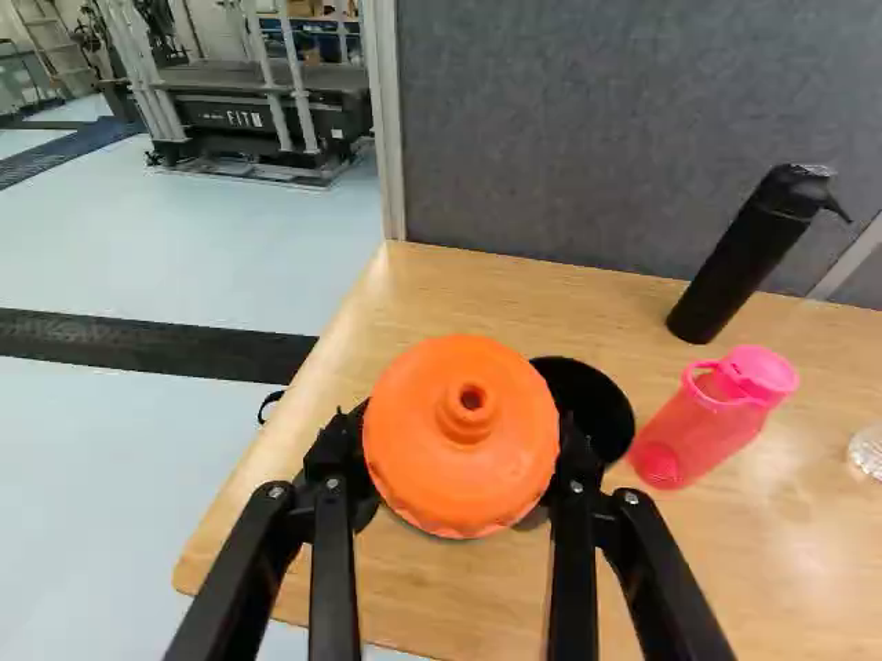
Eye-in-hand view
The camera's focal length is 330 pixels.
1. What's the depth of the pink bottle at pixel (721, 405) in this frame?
0.248 meters
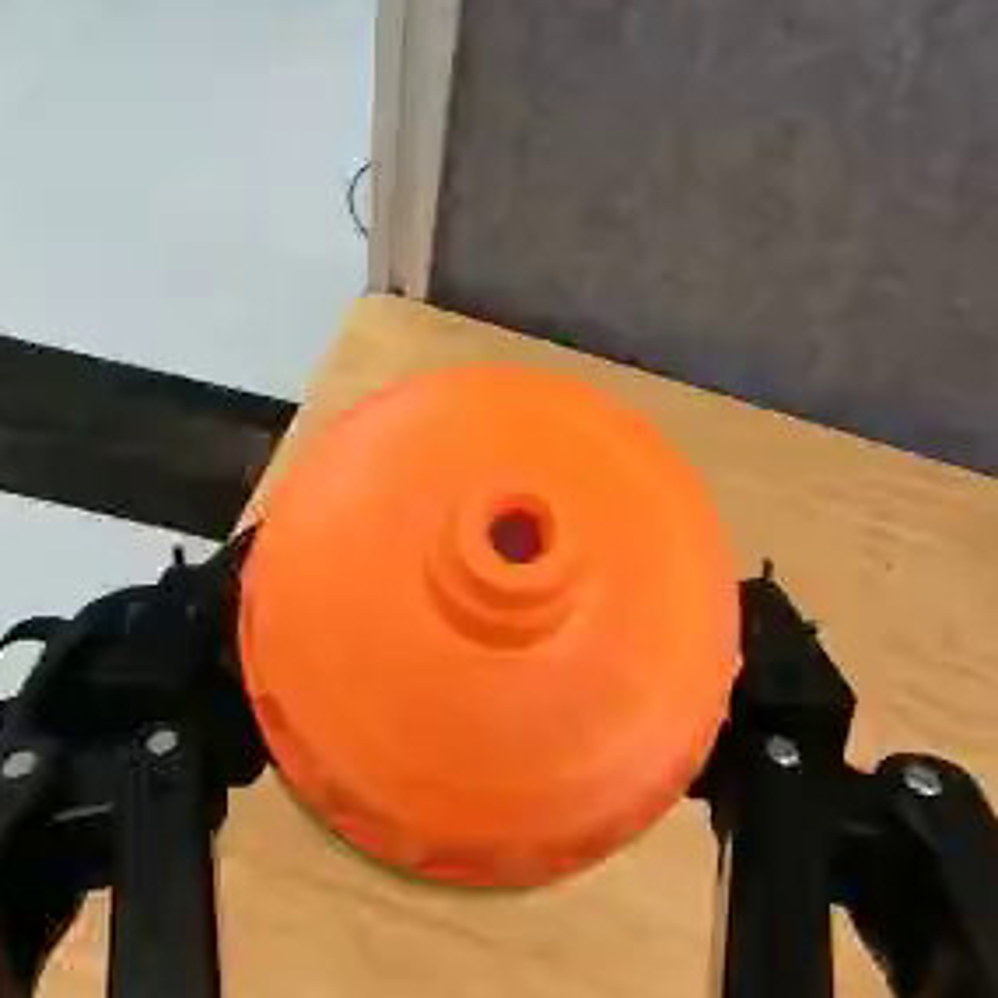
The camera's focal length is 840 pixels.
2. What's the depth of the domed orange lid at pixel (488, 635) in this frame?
0.106 meters
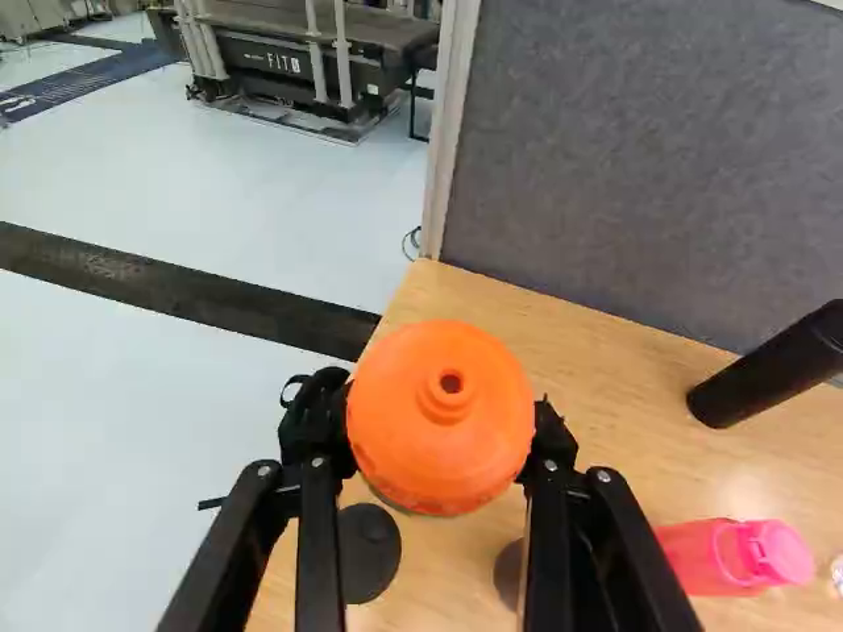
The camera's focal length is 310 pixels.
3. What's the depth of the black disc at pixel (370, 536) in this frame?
0.359 meters
